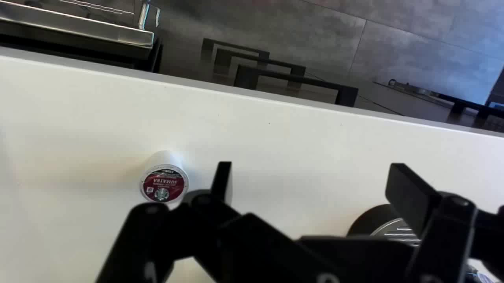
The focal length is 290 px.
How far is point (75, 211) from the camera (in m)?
0.337
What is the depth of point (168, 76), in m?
0.335
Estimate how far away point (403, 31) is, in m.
1.237
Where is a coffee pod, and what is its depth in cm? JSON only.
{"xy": [165, 182], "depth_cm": 31.0}
